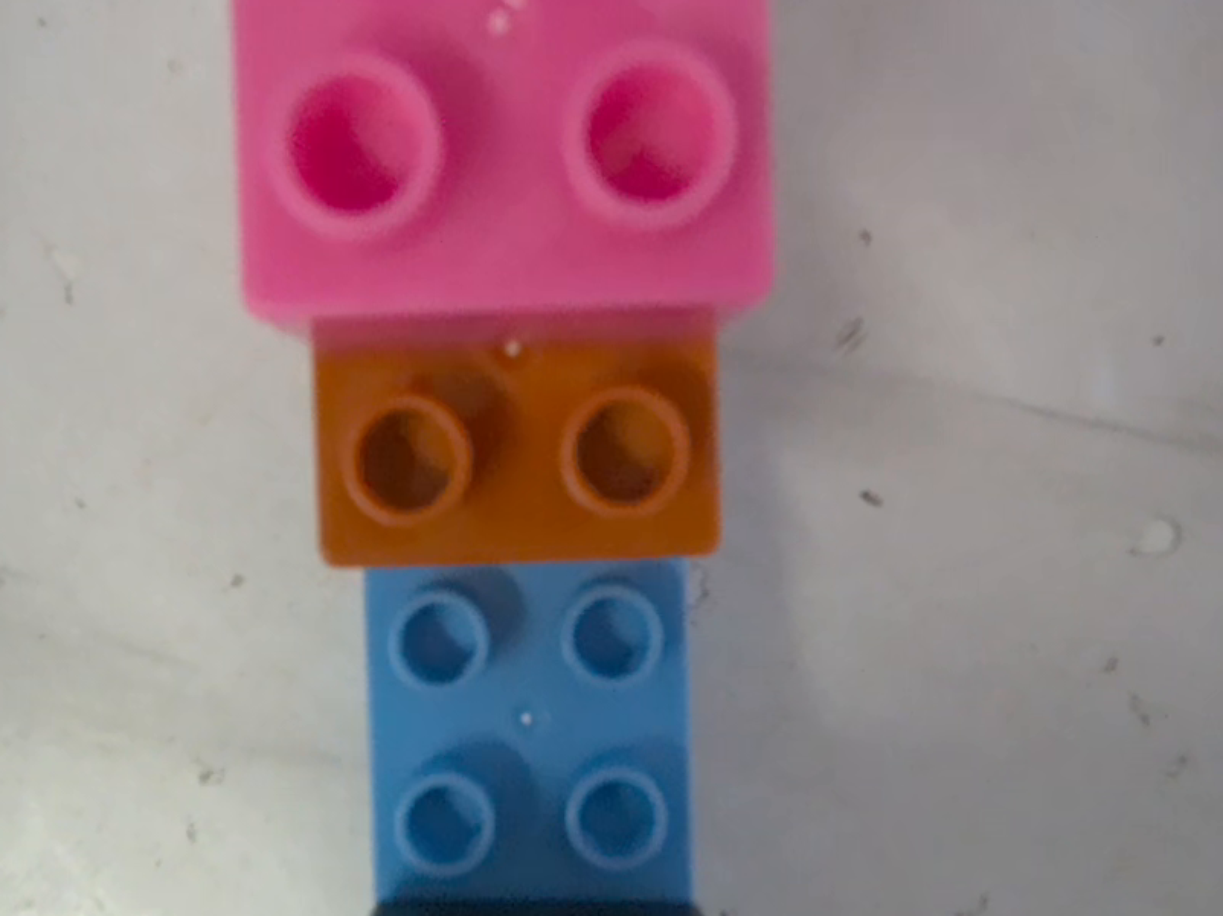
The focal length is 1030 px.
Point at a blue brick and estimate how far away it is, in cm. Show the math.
Position in the image: (528, 666)
Endpoints: (373, 739), (687, 730)
Apparent size = sqrt((687 - 373)^2 + (739 - 730)^2) = 314 px
True size ≈ 2.9 cm
Distance from the camera = focal length * true size / apparent size = 1030 * 2.9 / 314 = 9.5 cm
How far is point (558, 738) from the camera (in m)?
0.094
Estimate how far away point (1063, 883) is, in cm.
11.8
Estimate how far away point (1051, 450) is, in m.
0.116
